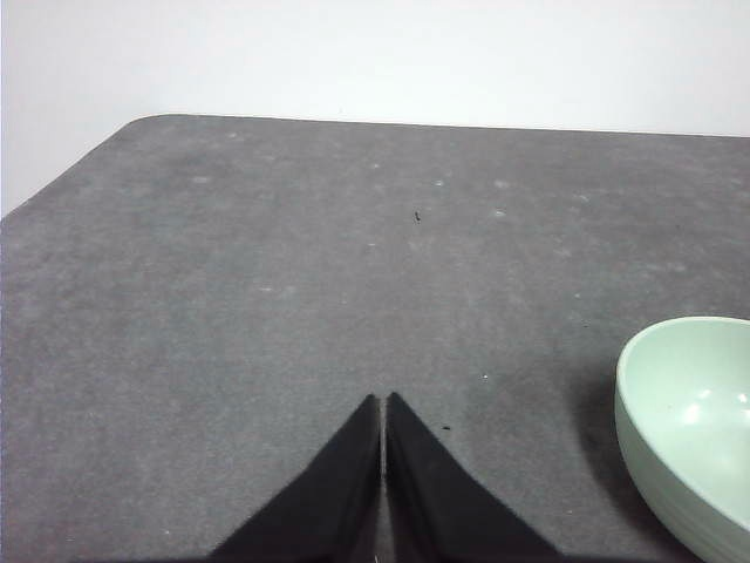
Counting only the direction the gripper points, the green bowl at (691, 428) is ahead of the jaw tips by 13 cm.
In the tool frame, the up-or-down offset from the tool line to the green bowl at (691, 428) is 10 cm down.
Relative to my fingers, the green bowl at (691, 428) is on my right.
